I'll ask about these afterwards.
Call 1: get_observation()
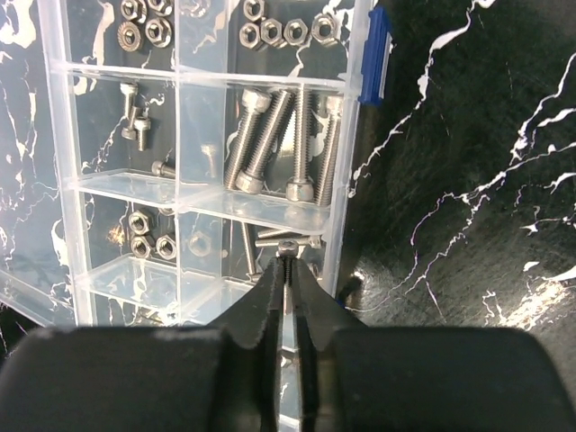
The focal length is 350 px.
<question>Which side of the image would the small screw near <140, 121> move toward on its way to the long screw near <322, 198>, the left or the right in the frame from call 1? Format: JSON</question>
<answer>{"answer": "right"}</answer>
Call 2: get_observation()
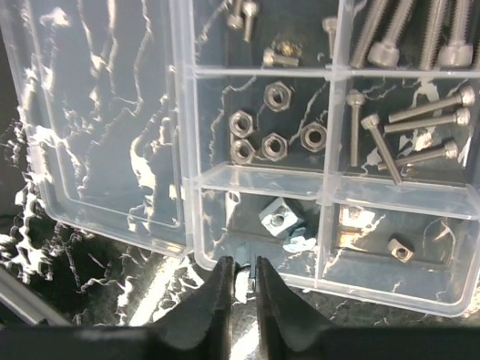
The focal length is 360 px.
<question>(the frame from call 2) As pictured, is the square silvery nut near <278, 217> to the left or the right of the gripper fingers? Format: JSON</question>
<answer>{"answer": "right"}</answer>
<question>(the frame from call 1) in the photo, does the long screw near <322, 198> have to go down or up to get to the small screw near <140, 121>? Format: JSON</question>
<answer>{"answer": "up"}</answer>
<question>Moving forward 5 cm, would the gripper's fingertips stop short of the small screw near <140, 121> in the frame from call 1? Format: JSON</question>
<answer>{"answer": true}</answer>
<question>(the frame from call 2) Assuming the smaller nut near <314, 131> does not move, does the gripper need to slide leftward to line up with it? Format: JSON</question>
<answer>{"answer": false}</answer>
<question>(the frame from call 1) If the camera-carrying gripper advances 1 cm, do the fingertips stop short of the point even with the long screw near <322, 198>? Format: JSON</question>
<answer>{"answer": true}</answer>
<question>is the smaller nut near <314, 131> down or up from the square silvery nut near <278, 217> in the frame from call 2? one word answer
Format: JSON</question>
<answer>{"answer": "up"}</answer>
